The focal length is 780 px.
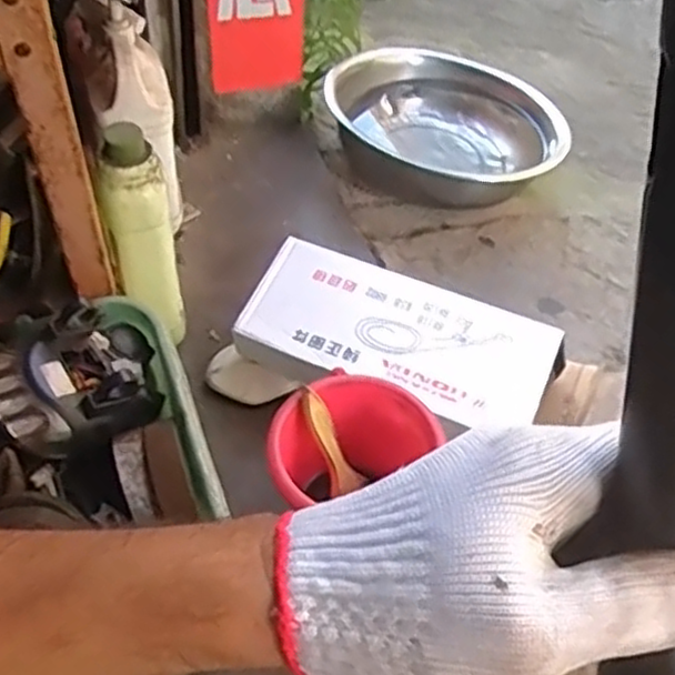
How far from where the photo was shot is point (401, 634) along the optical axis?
8.45 inches

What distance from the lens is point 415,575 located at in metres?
0.22

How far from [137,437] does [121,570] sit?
0.42 metres

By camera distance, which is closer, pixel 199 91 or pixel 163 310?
pixel 163 310

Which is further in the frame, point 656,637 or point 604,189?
point 604,189

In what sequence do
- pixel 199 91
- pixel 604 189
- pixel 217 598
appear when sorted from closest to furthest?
pixel 217 598 → pixel 199 91 → pixel 604 189

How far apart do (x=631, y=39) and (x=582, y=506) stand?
197.6 centimetres

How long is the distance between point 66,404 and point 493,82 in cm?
94.9

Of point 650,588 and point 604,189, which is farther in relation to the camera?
point 604,189

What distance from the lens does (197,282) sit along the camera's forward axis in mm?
953

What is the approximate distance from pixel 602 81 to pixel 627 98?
69 mm

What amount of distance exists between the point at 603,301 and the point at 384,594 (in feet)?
3.03

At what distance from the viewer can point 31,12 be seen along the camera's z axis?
519mm

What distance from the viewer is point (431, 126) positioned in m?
1.26

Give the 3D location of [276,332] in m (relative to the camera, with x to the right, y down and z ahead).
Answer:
(-0.064, -0.005, 0.818)

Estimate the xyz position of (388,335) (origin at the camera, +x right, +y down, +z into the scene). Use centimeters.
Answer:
(5.3, -0.2, 81.8)

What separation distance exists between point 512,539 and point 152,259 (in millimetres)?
634

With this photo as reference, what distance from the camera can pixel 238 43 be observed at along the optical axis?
1.08 meters

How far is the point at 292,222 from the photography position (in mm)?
1057

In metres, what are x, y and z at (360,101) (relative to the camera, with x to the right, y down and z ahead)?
(0.036, -0.371, 1.225)

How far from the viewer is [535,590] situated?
0.689 feet

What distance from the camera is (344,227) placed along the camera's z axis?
1.07m

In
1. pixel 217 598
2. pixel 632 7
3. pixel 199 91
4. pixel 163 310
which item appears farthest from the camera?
pixel 632 7
